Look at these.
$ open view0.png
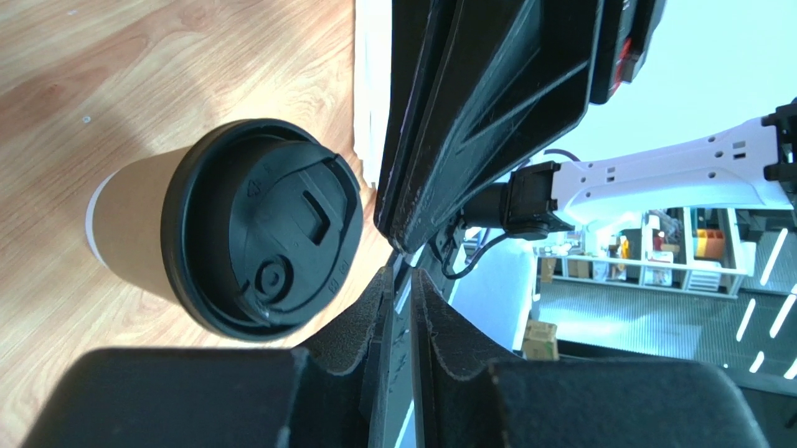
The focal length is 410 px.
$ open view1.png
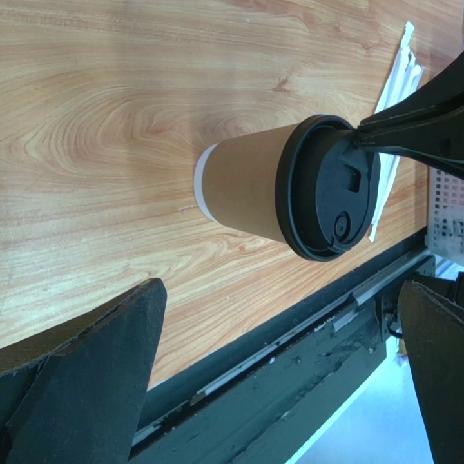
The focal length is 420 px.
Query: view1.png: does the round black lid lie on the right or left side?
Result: Right.
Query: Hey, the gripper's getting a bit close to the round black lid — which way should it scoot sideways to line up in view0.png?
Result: Left.
